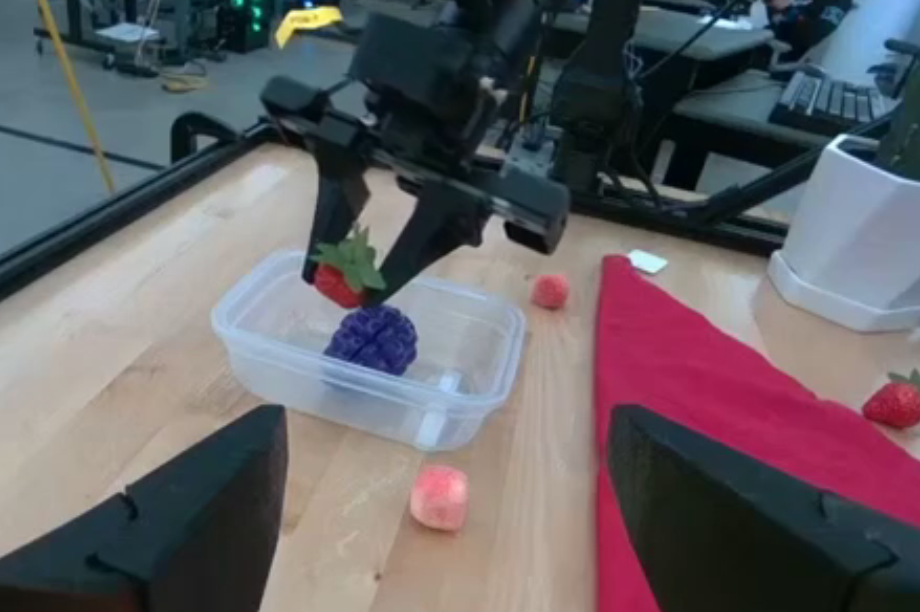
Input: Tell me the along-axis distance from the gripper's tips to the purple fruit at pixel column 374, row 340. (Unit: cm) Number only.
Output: 27.5
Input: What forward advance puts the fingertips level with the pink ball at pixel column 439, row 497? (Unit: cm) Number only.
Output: 18.1
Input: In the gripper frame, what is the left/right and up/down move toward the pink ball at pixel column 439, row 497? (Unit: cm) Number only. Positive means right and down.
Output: [1.2, 13.4]
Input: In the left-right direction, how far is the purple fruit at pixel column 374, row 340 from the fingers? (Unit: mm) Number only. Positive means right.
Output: -21
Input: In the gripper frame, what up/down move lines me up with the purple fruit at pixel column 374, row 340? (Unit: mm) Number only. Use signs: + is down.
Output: 90
